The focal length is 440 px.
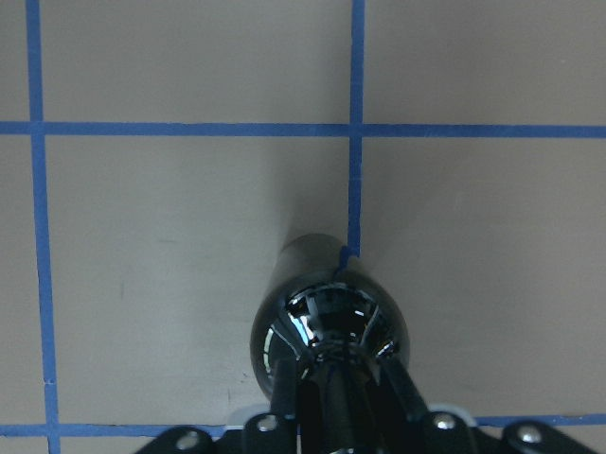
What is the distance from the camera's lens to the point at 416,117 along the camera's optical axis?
337 mm

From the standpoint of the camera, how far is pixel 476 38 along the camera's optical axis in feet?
1.091

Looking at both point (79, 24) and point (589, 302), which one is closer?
point (79, 24)

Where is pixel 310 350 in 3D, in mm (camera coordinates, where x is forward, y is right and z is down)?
(177, 1, 50)

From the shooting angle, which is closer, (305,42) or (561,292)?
(305,42)

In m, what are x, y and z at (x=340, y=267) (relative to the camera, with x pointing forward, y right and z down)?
(0.210, 0.016, 0.020)

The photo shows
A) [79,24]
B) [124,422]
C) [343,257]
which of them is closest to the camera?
[343,257]

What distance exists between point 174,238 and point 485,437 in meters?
0.273

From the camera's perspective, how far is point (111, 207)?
33.5 centimetres

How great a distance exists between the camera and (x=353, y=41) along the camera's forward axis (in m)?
0.329

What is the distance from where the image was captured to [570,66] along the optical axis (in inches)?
13.28

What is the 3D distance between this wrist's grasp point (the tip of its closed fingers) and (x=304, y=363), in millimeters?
17

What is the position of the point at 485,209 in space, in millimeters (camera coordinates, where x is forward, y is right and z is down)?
(347, 141, -13)

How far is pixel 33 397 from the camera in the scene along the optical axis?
347 mm

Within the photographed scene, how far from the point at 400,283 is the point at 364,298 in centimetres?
16.6

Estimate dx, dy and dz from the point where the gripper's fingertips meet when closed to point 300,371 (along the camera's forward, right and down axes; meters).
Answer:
(0.005, -0.014, -0.004)

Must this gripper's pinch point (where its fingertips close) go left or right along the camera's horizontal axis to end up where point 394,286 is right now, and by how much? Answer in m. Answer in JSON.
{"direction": "right", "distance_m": 0.058}

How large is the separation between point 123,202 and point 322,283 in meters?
0.207

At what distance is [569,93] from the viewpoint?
340 millimetres

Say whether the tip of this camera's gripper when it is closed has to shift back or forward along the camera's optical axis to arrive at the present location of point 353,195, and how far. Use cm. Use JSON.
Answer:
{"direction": "forward", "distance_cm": 18.1}

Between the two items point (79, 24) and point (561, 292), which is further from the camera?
point (561, 292)

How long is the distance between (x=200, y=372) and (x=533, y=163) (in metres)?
0.312

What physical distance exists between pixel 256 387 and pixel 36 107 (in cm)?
27.3

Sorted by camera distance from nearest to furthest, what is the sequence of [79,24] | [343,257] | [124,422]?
[343,257] < [79,24] < [124,422]

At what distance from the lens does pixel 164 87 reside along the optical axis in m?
0.327

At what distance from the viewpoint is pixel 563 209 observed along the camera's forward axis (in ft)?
1.146

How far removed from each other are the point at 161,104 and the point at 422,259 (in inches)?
9.22
